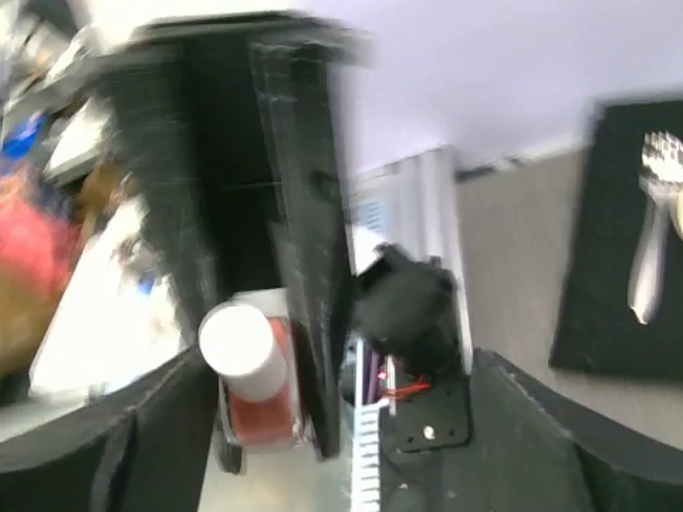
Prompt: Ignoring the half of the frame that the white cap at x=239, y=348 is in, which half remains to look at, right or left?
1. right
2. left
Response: 1

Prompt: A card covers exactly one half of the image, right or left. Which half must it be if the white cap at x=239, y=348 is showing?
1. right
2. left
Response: 1

